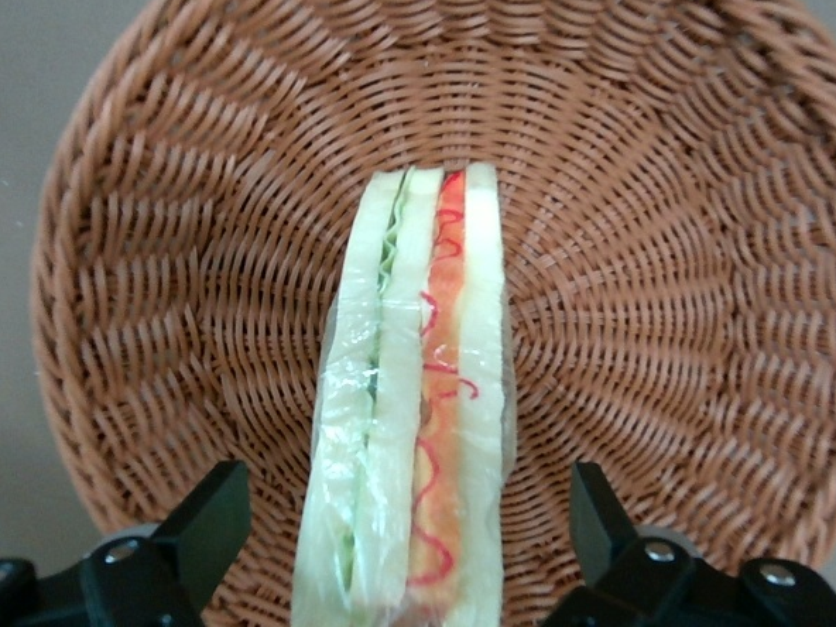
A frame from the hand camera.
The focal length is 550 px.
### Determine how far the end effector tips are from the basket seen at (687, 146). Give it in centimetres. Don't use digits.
Sixteen centimetres

